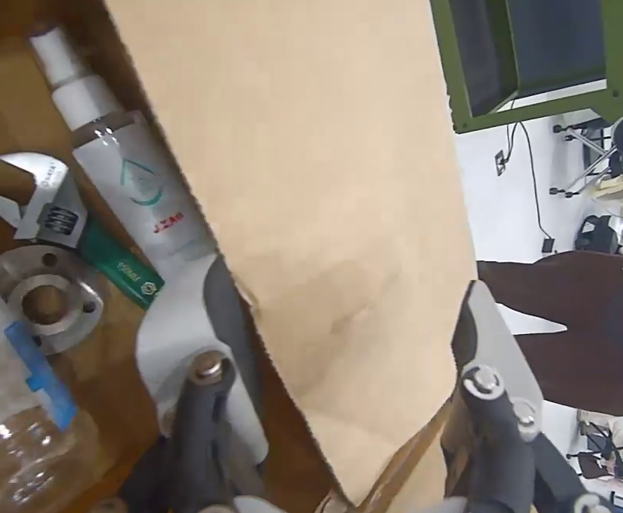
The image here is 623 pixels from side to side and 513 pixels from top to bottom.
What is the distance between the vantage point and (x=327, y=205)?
0.475 feet

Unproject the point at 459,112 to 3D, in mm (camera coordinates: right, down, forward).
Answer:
(329, -322, 816)

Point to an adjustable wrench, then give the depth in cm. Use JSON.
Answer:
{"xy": [58, 224], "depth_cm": 19.2}

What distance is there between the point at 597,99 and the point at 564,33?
485 mm

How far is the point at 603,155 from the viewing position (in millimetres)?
2598

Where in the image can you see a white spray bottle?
[122, 177]

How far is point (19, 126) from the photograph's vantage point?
0.625 feet

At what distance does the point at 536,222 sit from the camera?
243.1 cm

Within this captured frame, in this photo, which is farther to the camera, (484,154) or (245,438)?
(484,154)

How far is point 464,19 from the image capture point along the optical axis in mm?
877

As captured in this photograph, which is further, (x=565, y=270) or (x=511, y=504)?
(x=565, y=270)

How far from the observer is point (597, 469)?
3464 millimetres

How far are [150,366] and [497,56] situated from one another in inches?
47.42

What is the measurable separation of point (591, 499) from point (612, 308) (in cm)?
88.3

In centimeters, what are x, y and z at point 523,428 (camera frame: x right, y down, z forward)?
(4.6, 3.8, 7.3)

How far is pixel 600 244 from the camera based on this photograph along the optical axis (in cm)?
304.1

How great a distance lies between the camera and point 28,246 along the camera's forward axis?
186 millimetres

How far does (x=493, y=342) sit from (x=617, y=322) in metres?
0.861

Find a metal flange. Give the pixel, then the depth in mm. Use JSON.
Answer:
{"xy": [42, 301], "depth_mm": 189}

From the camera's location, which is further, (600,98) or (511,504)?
(600,98)
